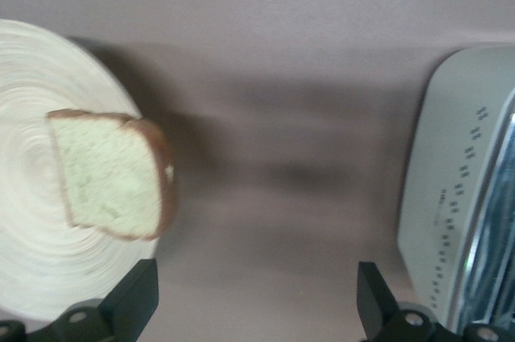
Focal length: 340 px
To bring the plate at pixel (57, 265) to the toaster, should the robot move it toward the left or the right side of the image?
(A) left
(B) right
B
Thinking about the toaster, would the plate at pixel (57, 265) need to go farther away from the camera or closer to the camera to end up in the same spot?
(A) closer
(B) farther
A
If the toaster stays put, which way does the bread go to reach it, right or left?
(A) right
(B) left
A
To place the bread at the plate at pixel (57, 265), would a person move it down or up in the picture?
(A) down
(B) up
A
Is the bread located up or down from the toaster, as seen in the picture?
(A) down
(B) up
B
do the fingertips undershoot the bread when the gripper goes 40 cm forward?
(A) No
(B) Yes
A
